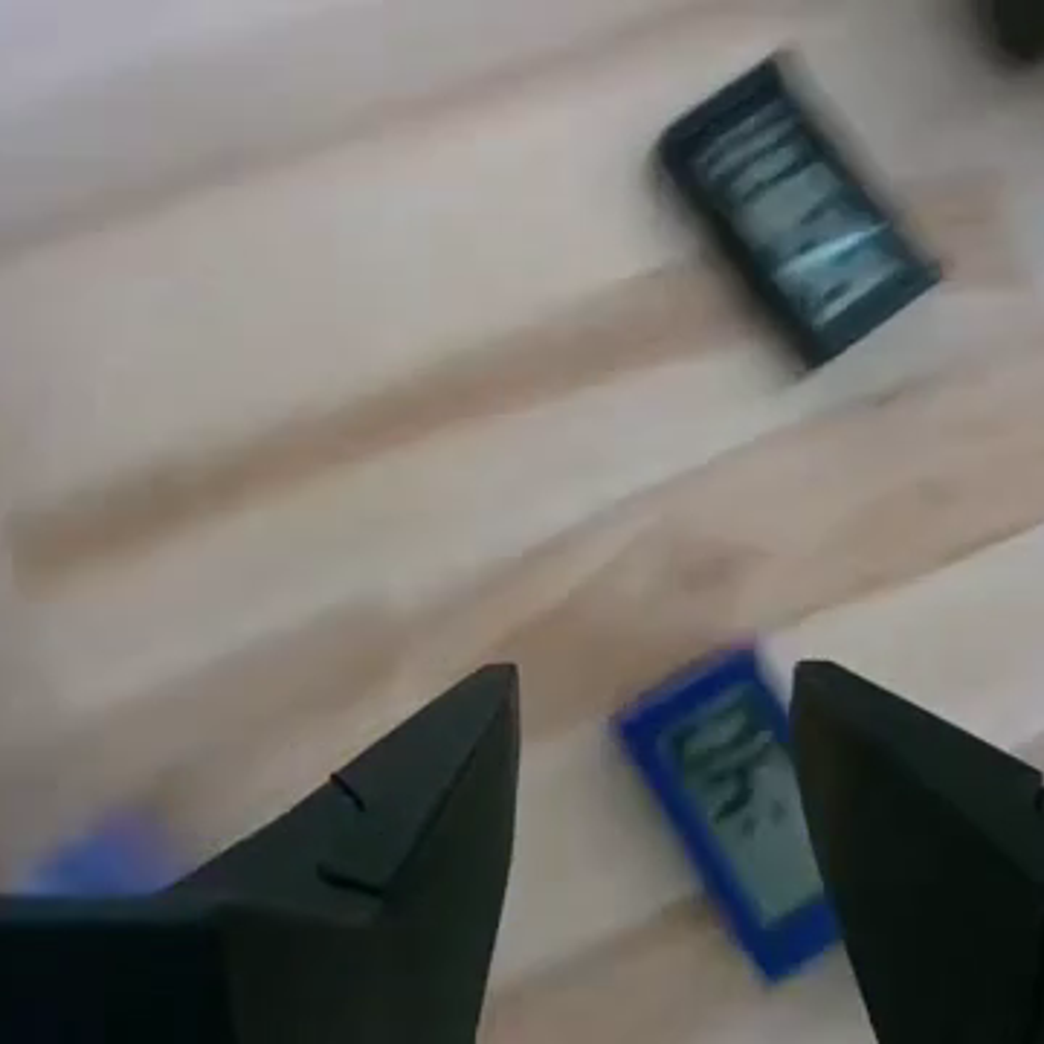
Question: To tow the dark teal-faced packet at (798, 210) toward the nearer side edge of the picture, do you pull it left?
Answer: No.

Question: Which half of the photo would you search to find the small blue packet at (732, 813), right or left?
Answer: Right.

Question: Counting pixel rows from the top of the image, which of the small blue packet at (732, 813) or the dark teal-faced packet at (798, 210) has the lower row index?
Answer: The dark teal-faced packet.

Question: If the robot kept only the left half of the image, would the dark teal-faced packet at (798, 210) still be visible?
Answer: No.

